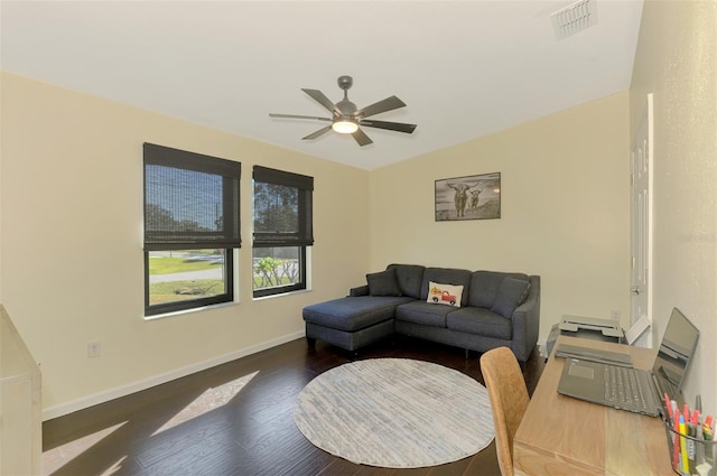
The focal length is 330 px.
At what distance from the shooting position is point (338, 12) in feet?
6.46

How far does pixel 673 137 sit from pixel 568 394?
3.81 feet

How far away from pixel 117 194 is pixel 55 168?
42cm

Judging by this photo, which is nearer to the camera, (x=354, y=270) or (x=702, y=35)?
(x=702, y=35)

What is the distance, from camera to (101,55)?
222cm

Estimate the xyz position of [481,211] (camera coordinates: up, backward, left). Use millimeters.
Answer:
(357, -4438, -1628)

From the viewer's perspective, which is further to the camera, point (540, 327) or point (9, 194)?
point (540, 327)

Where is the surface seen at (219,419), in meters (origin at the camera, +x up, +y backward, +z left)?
(-1.32, -2.44, 1.02)

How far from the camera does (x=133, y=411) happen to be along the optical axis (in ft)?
8.39

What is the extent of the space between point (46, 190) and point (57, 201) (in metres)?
0.09

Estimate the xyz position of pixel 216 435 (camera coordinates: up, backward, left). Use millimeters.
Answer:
(-1324, -2244, 951)

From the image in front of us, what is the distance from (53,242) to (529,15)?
12.1ft

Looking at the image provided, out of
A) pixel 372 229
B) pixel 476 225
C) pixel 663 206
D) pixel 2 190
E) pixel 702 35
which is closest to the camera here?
pixel 702 35

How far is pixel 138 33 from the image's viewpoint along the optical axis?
6.66ft

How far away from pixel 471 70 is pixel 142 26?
2.31 meters

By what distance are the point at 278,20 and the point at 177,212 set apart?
2018mm

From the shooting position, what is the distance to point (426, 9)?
1997mm

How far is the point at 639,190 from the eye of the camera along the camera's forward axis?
2561 mm

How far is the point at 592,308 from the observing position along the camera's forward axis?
12.2ft

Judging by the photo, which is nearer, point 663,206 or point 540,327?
point 663,206

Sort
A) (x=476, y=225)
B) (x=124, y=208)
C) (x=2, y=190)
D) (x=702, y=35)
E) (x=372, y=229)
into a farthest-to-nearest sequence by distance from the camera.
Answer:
(x=372, y=229) → (x=476, y=225) → (x=124, y=208) → (x=2, y=190) → (x=702, y=35)

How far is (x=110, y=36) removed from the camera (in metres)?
2.04

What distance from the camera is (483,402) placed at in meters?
2.66
